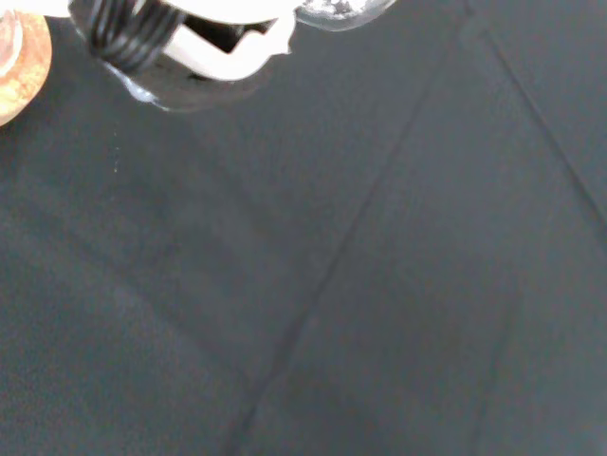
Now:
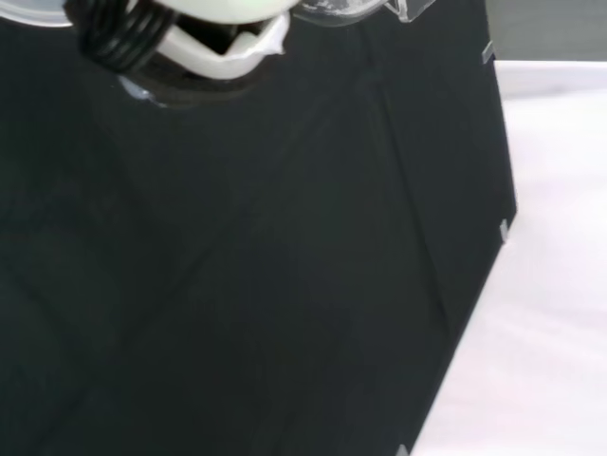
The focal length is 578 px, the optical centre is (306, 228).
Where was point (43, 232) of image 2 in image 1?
[176, 260]
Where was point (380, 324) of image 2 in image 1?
[556, 293]
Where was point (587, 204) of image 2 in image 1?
out of view
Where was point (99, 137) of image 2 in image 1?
[207, 157]
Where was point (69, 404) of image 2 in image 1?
[240, 426]
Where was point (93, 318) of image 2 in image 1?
[243, 337]
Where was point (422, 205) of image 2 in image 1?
[572, 153]
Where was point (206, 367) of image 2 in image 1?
[369, 369]
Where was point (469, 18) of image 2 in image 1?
out of view
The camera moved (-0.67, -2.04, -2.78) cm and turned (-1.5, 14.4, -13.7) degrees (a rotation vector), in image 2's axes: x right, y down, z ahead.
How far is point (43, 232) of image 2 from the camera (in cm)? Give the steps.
In image 1: (176, 260)
Lens distortion: small
With the camera's turn undone = (176, 260) rotated by (1.5, -14.4, 13.7) degrees = (10, 194)
Shift in y = 194 - 232 = -38 px
Pixels from centre = 194 - 228 = -34 px
Depth = (focal length * move down - pixels from centre * move ahead) / shift = (578 * (-2.04) - (-34) * (-2.78)) / (-38) = (-1179.12 - 94.52) / (-38) = -1273.64 / (-38) = 33.5 cm
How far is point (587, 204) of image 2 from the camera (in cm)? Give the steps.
In image 1: out of view, so can't triangulate
Depth ~ 100.2 cm
